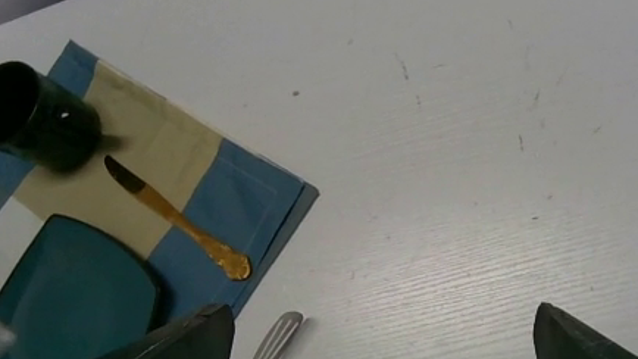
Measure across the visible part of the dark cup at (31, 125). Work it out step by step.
True size ≈ 8.0 cm
Endpoints: (17, 155), (53, 83)
Size in the image = √((53 − 17)² + (155 − 83)²) = 80 px
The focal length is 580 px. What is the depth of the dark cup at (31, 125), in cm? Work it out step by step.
Distance from the camera = focal length × true size ÷ size in the image = 580 × 8.0 ÷ 80 = 58.0 cm
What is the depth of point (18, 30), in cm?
69.0
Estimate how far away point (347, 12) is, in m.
0.573
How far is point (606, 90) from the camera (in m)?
0.488
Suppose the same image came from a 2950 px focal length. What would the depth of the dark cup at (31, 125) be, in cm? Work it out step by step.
Distance from the camera = focal length × true size ÷ size in the image = 2950 × 8.0 ÷ 80 = 295.0 cm
